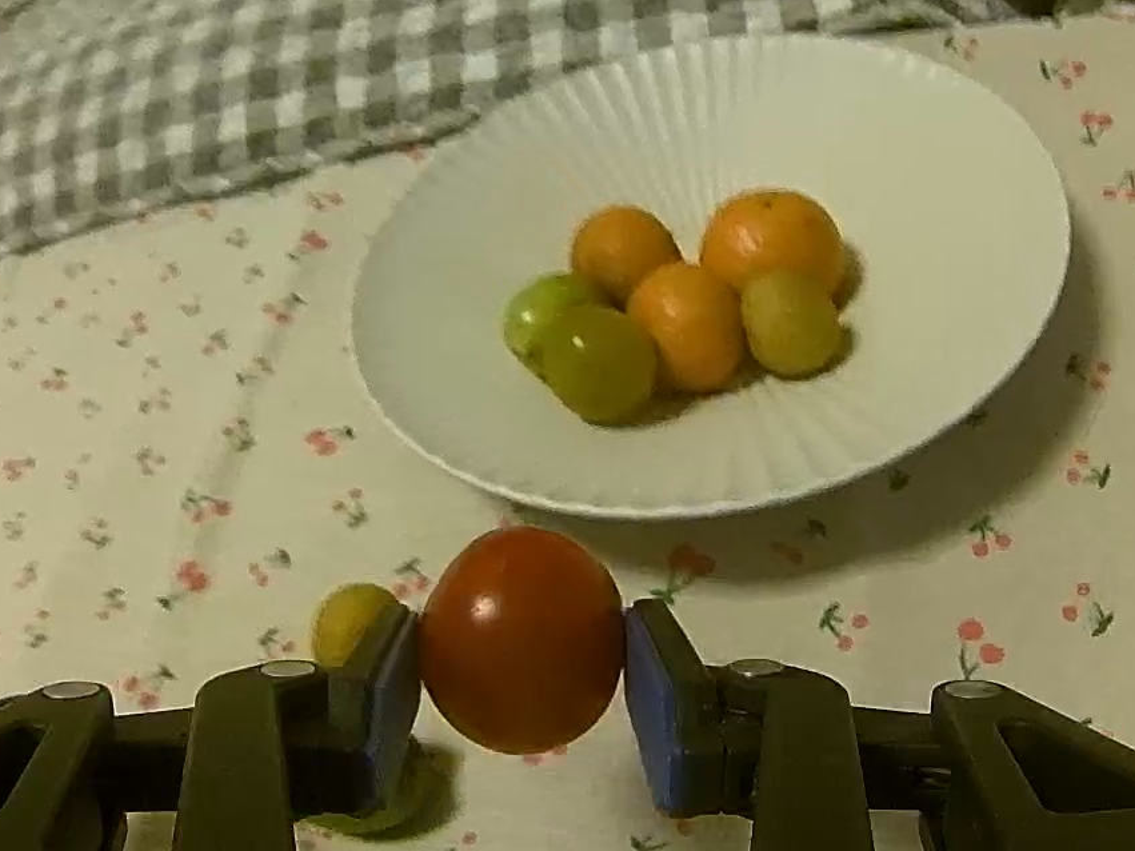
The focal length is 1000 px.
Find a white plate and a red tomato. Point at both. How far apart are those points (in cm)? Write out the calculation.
White plate: at (926, 146), depth ~ 29.0 cm
Red tomato: at (522, 639), depth ~ 12.9 cm
Difference in the image plane ~ 16.7 cm
Depth difference = 29.0 - 12.9 = 16.1 cm
Distance = sqrt(difference in the image plane**2 + depth difference**2) = sqrt(16.7**2 + 16.1**2) = 23.2 cm
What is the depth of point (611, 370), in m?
0.253
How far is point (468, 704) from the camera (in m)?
0.131
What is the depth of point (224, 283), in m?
0.405
